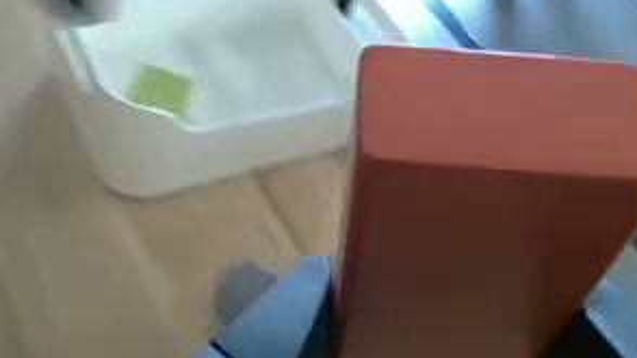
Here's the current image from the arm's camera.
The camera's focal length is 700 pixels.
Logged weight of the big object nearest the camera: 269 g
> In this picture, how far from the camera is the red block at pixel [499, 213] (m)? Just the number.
0.074
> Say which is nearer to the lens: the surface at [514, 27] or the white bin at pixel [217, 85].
white bin at pixel [217, 85]
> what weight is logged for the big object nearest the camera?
Its logged weight is 269 g.
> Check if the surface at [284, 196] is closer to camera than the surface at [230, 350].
Nope
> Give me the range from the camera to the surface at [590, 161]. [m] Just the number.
0.069
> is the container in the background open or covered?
It's open at the top, with no lid on.
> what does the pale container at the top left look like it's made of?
It looks like plastic.
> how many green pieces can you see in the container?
There's one green piece in it.
